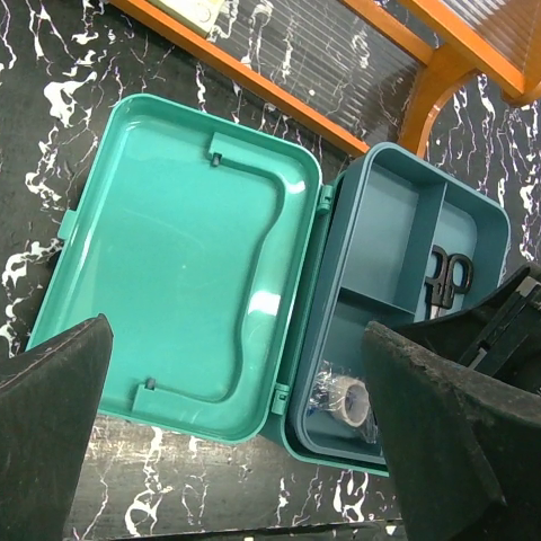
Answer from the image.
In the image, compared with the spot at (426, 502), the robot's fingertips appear higher.
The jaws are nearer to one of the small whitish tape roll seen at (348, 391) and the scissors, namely the small whitish tape roll.
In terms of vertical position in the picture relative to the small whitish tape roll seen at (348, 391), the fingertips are further up.
